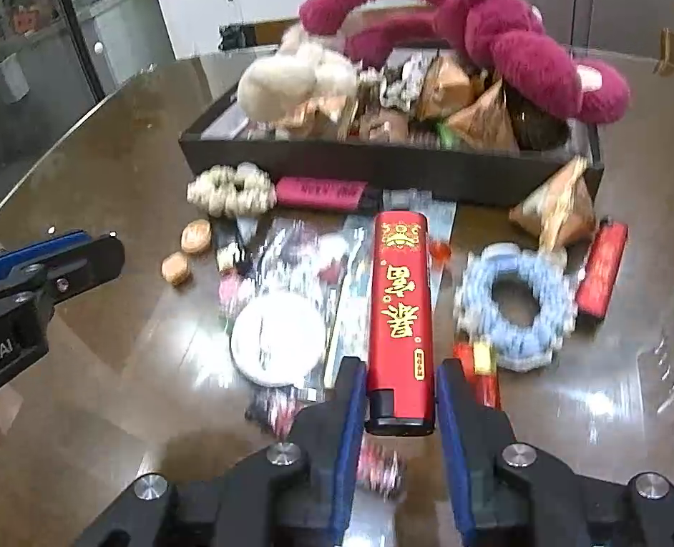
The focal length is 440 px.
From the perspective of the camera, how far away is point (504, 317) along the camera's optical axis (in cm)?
22.1

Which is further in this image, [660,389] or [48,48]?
[48,48]

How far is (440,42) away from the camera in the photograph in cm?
36.0

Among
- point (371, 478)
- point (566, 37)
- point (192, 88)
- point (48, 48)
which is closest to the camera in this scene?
point (371, 478)

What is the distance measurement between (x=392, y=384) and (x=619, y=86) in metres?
0.26

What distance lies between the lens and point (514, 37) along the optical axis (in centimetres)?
25.0

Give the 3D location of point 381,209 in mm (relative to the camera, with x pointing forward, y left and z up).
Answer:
(287, -29, 42)

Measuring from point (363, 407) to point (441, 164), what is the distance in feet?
0.63

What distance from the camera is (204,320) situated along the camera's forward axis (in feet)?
0.85

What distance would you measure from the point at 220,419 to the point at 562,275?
0.20m

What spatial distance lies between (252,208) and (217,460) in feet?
0.54

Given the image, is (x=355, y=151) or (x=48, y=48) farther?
(x=48, y=48)

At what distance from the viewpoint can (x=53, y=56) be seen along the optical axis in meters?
1.41

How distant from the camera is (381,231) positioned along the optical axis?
151 mm

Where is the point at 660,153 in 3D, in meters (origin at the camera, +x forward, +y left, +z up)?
(0.286, -0.270, 0.100)

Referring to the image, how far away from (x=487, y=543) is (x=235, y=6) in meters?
2.06

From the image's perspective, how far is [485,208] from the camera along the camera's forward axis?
0.28 meters

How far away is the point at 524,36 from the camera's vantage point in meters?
0.24

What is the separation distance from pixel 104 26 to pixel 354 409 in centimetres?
227.8

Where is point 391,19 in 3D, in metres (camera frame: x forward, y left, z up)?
(0.348, -0.043, 0.230)

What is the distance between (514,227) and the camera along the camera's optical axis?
26.1cm

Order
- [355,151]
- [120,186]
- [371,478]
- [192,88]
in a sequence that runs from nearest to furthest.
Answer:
1. [371,478]
2. [355,151]
3. [120,186]
4. [192,88]
